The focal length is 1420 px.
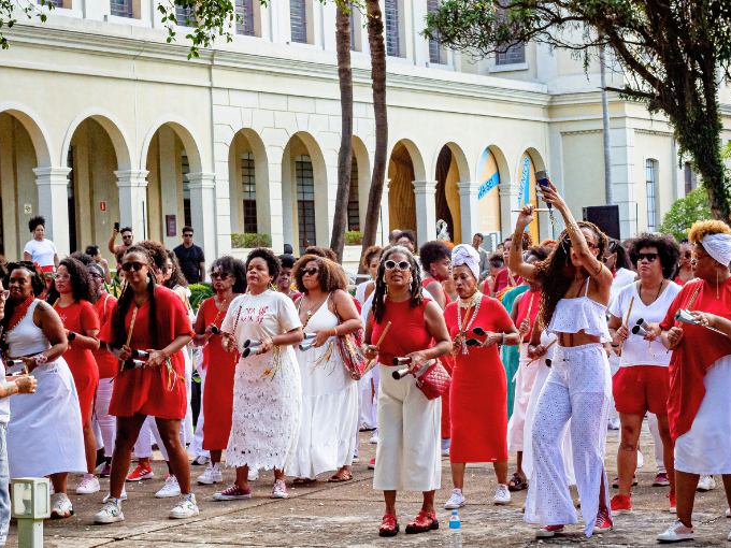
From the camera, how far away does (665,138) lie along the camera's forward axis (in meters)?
38.4

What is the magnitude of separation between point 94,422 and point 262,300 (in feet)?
5.77

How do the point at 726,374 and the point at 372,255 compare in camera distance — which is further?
the point at 372,255

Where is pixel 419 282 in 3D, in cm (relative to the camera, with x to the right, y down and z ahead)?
(32, 5, 845)

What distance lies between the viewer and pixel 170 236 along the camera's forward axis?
3020 cm

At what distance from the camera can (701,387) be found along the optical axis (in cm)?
734

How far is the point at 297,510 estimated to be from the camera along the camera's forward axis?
916cm

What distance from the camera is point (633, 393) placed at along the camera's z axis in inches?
330

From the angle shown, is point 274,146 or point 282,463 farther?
point 274,146

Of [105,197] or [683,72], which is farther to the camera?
[105,197]

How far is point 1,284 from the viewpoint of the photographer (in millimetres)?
7100

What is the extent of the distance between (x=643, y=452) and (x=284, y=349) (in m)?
3.33

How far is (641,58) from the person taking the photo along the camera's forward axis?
25667mm

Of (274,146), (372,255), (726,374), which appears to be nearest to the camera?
(726,374)

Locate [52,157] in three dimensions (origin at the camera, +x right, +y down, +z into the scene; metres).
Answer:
(-5.44, -2.03, 25.27)

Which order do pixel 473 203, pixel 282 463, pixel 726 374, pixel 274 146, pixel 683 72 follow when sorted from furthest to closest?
pixel 473 203
pixel 274 146
pixel 683 72
pixel 282 463
pixel 726 374

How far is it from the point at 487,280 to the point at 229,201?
57.2ft

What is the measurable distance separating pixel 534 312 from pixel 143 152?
18.4 m

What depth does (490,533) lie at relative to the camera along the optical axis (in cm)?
802

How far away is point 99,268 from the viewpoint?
10.5 meters

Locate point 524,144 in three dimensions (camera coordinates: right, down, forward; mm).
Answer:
(4009, -3281, 35764)

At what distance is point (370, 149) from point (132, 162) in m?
6.42

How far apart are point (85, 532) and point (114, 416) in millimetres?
1316
